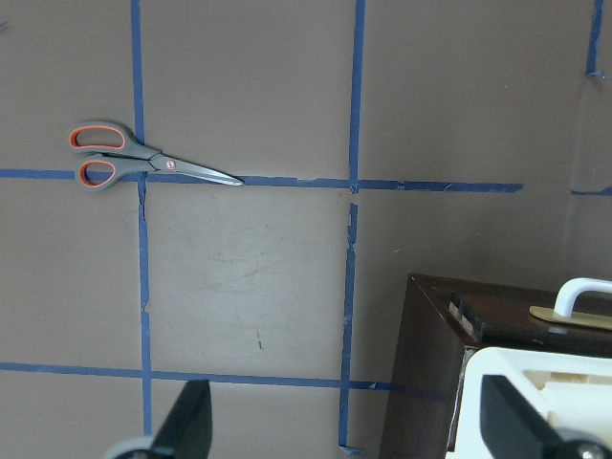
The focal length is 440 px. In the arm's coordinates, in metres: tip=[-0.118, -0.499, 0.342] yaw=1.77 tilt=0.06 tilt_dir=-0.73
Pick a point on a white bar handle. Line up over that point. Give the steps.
White bar handle: pixel (577, 286)
Going straight down, the gripper lands at: (334, 238)
Error right in the image ≈ 0.182 m
Error up in the image ≈ -0.011 m
Image right, in the arm's axes = (cos(yaw), sin(yaw)) = (cos(1.77), sin(1.77)) = (-0.198, 0.980)
Image up, in the arm's axes = (-sin(yaw), cos(yaw)) = (-0.980, -0.198)
Move = error right * image right + error up * image up = 0.182 * (-0.198, 0.980) + (-0.011) * (-0.980, -0.198) = (-0.025, 0.181) m
New position = tip + move = (-0.118, -0.499) + (-0.025, 0.181) = (-0.143, -0.318) m
Distance to move = sqrt((-0.025)^2 + 0.181^2) = 0.183 m
Lined up before the move (within 0.02 m)? 0.183 >= 0.02, so no
